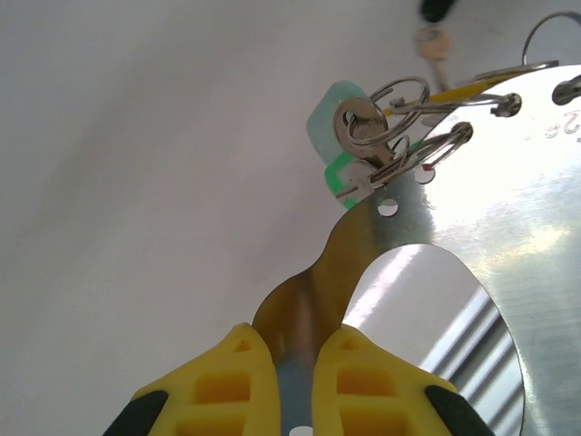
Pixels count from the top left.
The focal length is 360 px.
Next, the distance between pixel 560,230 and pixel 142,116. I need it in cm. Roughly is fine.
26 cm.
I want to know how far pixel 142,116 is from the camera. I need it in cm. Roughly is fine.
26 cm.
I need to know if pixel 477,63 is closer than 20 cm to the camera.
No.
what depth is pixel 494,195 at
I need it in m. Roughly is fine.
0.09 m.
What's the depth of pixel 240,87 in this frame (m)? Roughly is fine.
0.26 m.
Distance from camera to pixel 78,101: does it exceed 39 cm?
No.
